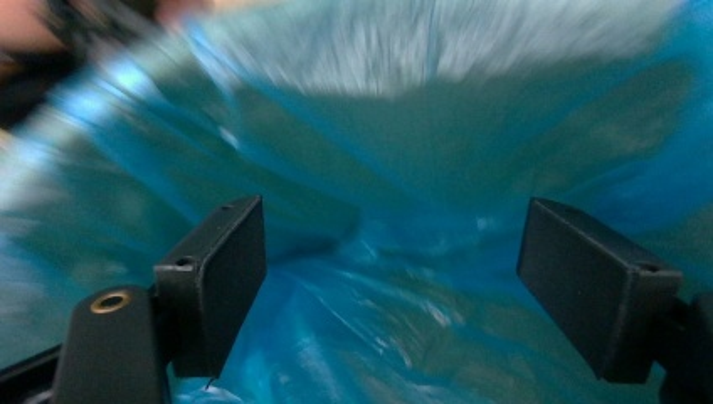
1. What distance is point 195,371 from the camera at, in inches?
2.9 inches
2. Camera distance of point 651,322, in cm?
7.0 centimeters
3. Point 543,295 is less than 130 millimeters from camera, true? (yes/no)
Yes
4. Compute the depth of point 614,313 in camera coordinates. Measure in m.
0.073 meters
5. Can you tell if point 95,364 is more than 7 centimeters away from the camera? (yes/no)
No
